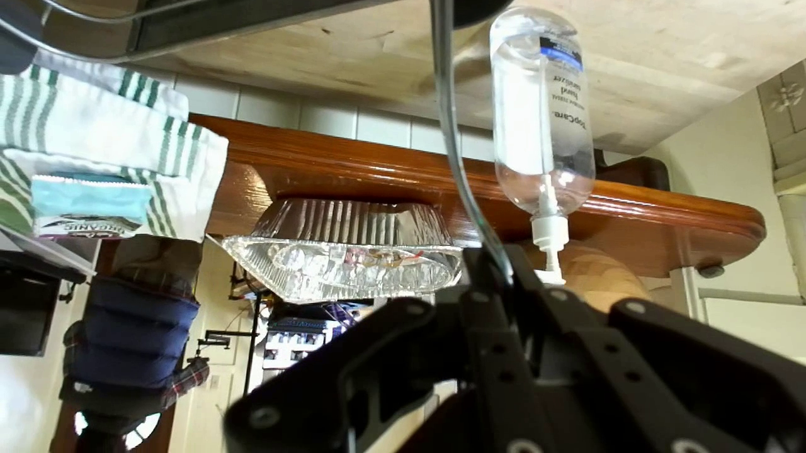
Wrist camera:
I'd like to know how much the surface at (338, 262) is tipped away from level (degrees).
22°

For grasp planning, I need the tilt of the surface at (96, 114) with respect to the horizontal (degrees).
47°

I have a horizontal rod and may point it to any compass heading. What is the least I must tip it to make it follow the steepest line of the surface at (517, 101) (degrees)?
82°

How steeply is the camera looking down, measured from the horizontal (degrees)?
18°

